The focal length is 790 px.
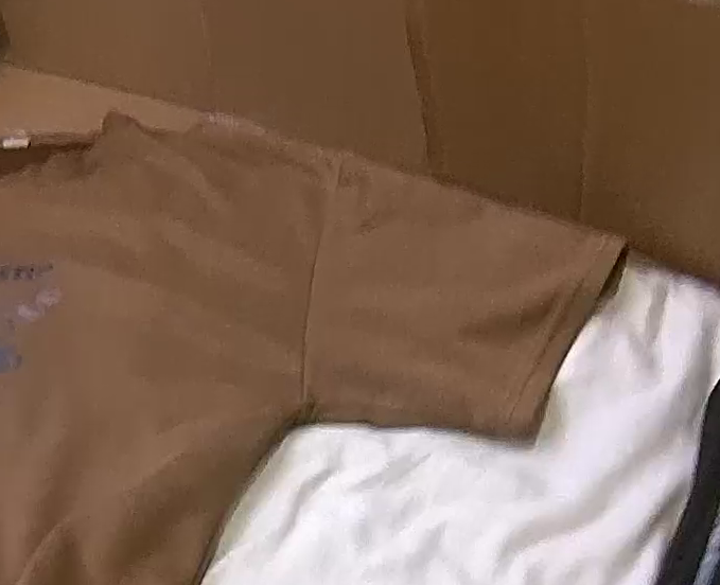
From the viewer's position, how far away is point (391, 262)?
0.516 m

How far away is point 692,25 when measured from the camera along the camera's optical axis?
0.385 m

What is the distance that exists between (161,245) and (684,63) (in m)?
0.358

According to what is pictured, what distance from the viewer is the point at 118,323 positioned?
0.489 metres

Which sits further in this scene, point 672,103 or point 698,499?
point 672,103

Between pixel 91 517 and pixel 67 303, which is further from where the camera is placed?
pixel 67 303

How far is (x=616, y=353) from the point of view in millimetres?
460

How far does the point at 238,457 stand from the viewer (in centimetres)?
41.3

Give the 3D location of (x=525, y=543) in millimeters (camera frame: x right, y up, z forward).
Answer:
(87, -122, 383)

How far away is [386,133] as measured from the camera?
23.77 inches

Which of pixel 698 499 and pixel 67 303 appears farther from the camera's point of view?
pixel 67 303

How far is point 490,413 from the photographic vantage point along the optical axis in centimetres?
42.6

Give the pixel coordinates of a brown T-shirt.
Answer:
[31,332]

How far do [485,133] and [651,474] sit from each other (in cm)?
25.7

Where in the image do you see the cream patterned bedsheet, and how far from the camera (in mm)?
(455, 503), 402 mm

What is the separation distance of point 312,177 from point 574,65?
8.44 inches

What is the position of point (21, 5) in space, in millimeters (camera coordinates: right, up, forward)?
(-333, 317, 747)

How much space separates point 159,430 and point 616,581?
26.0 centimetres

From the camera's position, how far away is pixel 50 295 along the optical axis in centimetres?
51.0
